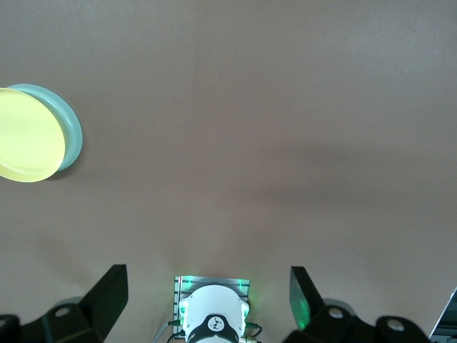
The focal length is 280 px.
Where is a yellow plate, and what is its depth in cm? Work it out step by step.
Position in the image: (26, 136)
Edge pixels: (32, 97), (32, 181)
Span in pixels = 181 − 97 = 84 px
Physical span ≈ 17.1 cm
Distance from the camera = focal length × physical span ÷ span in pixels = 280 × 17.1 ÷ 84 = 57.0 cm
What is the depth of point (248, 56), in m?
0.524
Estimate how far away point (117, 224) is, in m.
0.647
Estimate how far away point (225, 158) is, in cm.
59.6
